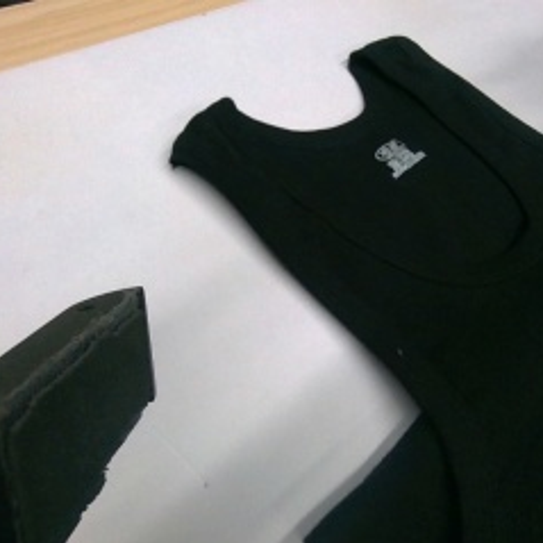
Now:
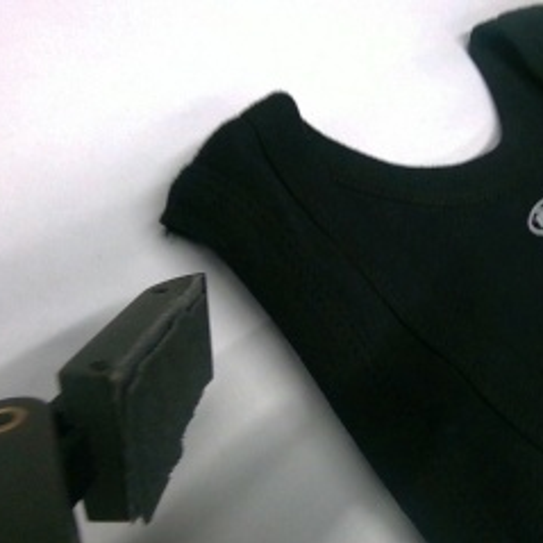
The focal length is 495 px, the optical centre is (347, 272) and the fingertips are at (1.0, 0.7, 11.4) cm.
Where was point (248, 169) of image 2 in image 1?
[212, 136]
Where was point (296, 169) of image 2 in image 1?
[237, 134]
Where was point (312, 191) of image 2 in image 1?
[246, 144]
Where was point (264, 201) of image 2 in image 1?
[221, 149]
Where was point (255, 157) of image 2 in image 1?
[215, 130]
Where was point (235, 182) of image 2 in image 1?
[205, 141]
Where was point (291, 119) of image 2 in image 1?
[234, 111]
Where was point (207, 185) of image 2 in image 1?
[191, 143]
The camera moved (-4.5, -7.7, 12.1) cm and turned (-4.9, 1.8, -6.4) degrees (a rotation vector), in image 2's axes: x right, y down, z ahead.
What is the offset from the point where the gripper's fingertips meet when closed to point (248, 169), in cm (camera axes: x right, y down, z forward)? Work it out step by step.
In image 1: (212, 136)
Lens distortion: small
With the camera's turn undone = (212, 136) rotated by (4.9, -1.8, 6.4) degrees = (210, 72)
Parallax in y = 72 - 169 = -97 px
Pixels from centre = 72 - 272 = -200 px
Depth = (focal length × move down - pixels from centre × move ahead) / parallax = (495 × (-7.7) - (-200) × 12.1) / (-97) = (-3811.5 - (-2420)) / (-97) = -1391.5 / (-97) = 14.3 cm
Right of the camera = (x - centre x) × depth / focal length = (248 - 347) × 14.3 / 495 = -2.9 cm
Down from the camera = (y - centre y) × depth / focal length = (169 - 272) × 14.3 / 495 = -3.0 cm
From the fingertips = (right, down, depth) - fingertips = (-2.9, -3.0, 14.3) - (1.0, 0.7, 11.4) = (-3.9, -3.7, 2.9) cm
Between the fingers? no
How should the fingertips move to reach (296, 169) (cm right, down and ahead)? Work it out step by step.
In image 1: (237, 134)
Lens distortion: small
With the camera's turn undone = (237, 134) rotated by (4.9, -1.8, 6.4) degrees = (236, 73)
Parallax in y = 73 - 169 = -96 px
Pixels from centre = 73 - 272 = -199 px
Depth = (focal length × move down - pixels from centre × move ahead) / parallax = (495 × (-7.7) - (-199) × 12.1) / (-96) = (-3811.5 - (-2407.9)) / (-96) = -1403.6 / (-96) = 14.6 cm
Right of the camera = (x - centre x) × depth / focal length = (296 - 347) × 14.6 / 495 = -1.5 cm
Down from the camera = (y - centre y) × depth / focal length = (169 - 272) × 14.6 / 495 = -3.0 cm
From the fingertips = (right, down, depth) - fingertips = (-1.5, -3.0, 14.6) - (1.0, 0.7, 11.4) = (-2.5, -3.7, 3.2) cm
Between the fingers? no
